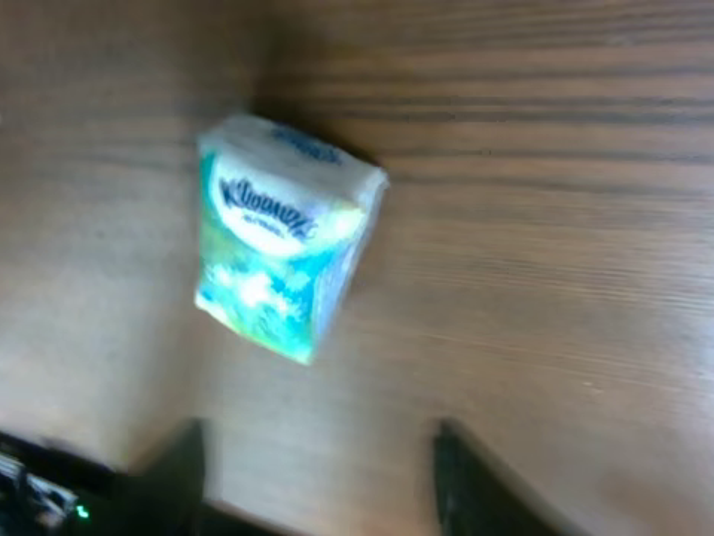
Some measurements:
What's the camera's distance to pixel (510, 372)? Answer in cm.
Around 18.2 centimetres.
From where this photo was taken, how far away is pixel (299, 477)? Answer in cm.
Around 29.7 centimetres.
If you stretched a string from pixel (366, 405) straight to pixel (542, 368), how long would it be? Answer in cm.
Around 8.4 centimetres.
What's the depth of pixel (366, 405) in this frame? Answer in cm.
Around 22.6 centimetres.
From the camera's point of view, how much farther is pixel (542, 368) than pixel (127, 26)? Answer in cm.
Around 2.9 centimetres.
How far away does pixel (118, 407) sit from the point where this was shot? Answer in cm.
Around 33.2 centimetres.
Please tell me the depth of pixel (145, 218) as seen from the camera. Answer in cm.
Around 20.0 centimetres.
